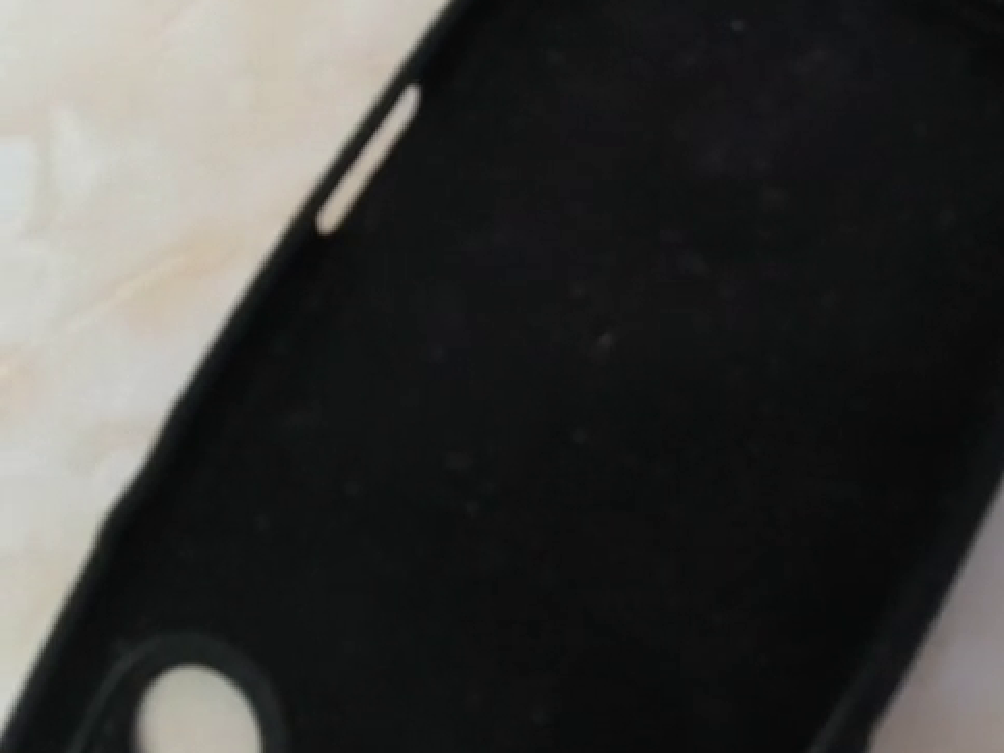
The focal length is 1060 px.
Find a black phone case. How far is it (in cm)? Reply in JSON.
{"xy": [565, 488], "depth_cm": 10.7}
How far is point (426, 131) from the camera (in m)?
0.117
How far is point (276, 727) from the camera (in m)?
0.104
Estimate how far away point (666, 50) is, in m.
0.116
